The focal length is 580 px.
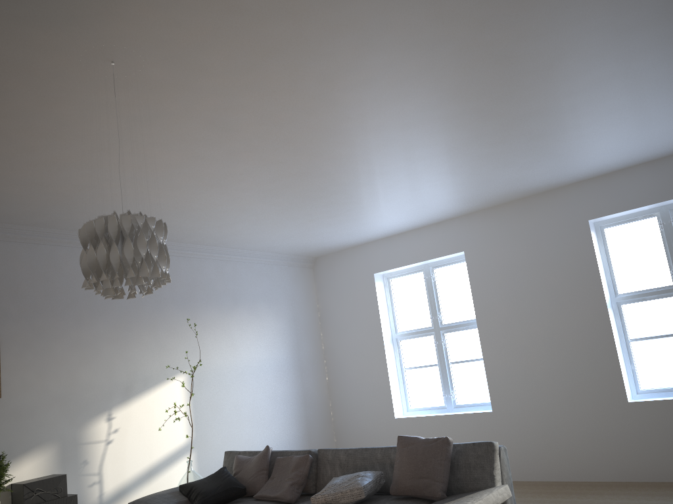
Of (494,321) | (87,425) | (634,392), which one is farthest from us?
(494,321)

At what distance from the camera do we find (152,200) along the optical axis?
14.8 feet

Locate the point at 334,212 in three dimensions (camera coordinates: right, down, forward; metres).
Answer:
(-0.02, -0.46, 5.56)

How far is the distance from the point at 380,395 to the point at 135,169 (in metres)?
4.17

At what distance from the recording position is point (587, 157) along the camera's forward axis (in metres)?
4.91

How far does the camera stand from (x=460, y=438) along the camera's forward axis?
20.4ft

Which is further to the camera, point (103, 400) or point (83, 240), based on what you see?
point (103, 400)

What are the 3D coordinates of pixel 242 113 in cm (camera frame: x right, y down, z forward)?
(-52, -83, 326)

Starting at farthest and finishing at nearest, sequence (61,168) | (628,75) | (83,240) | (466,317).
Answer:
(466,317) → (61,168) → (628,75) → (83,240)

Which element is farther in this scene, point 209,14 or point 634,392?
point 634,392

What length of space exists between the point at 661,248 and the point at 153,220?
4.82 m

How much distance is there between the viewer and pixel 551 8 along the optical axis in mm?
2645

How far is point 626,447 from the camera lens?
5.25 m

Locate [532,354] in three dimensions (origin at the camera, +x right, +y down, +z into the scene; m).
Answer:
(1.95, 0.93, 5.82)

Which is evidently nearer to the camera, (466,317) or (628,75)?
(628,75)

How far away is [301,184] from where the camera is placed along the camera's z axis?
4612 millimetres

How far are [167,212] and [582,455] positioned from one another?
4378 millimetres

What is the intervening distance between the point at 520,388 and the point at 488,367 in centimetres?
39

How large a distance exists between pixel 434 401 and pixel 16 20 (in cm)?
568

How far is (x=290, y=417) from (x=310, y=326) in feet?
3.89

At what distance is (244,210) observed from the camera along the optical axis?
5090 millimetres

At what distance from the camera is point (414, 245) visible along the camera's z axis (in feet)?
22.1

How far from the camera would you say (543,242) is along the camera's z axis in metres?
5.83
